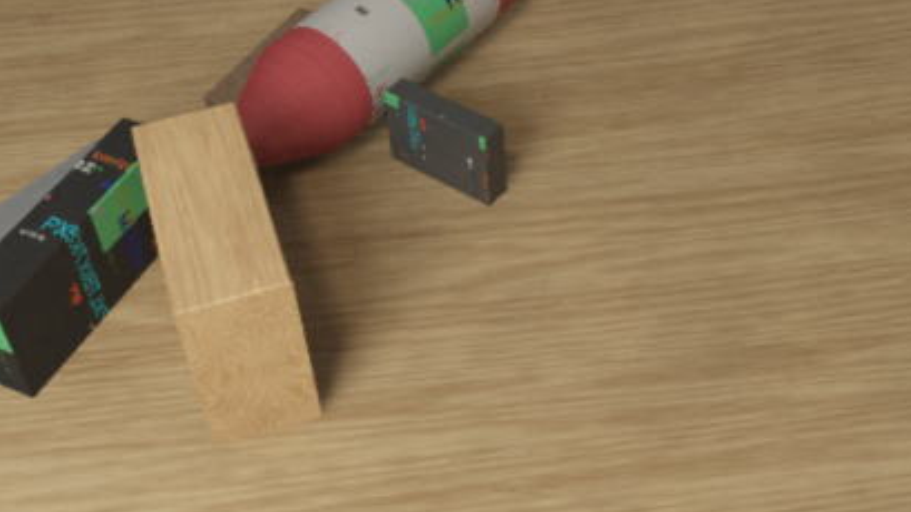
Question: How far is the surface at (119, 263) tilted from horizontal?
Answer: 90°.

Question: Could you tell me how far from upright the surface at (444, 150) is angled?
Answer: 0°.

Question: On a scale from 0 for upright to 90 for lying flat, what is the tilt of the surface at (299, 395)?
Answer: 0°.

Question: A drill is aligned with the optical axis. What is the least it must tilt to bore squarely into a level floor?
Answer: 43°.

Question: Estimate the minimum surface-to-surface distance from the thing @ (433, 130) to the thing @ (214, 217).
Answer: 7.4 centimeters.

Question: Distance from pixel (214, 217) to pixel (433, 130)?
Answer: 13.6 centimeters.

